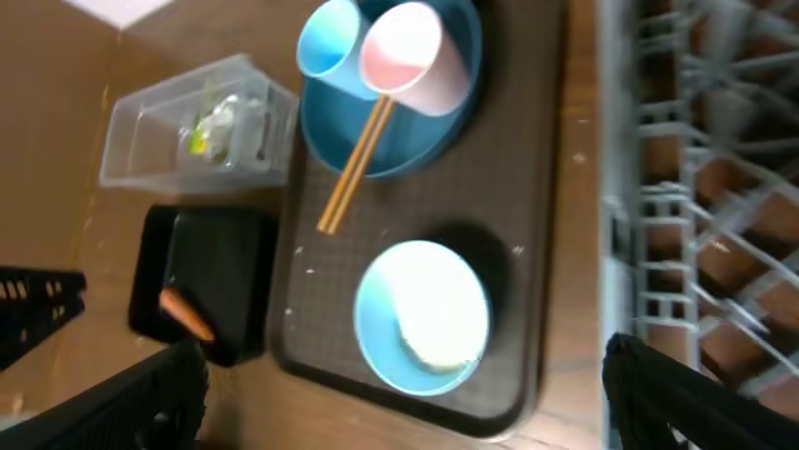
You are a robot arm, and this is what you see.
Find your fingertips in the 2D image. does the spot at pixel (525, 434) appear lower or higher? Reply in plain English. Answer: The spot at pixel (525, 434) is lower in the 2D image.
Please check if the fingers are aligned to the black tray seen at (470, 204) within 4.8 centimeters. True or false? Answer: False.
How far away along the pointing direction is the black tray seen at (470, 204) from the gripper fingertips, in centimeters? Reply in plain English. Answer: Only counting the approach direction, the black tray seen at (470, 204) is forward of the fingertip plane by 26.5 centimeters.
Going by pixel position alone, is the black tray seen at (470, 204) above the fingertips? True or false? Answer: True.
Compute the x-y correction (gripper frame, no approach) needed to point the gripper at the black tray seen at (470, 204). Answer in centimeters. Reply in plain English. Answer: To center the black tray seen at (470, 204) on the tool axis, the gripper moves 6.4 centimeters right and 6.4 centimeters down.
